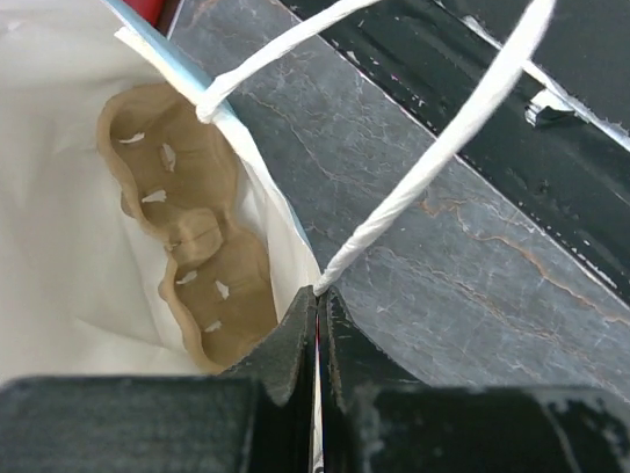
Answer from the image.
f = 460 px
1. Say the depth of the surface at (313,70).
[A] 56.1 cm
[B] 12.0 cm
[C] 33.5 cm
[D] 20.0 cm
C
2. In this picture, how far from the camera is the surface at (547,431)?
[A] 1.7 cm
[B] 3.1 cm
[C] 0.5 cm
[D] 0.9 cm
B
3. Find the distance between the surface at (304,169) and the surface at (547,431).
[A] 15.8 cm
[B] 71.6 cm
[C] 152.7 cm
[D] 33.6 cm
D
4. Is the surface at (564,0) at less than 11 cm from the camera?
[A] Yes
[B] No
B
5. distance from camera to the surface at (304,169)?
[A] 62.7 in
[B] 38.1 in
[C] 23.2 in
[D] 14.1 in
D
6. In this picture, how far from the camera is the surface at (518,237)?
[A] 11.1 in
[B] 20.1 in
A
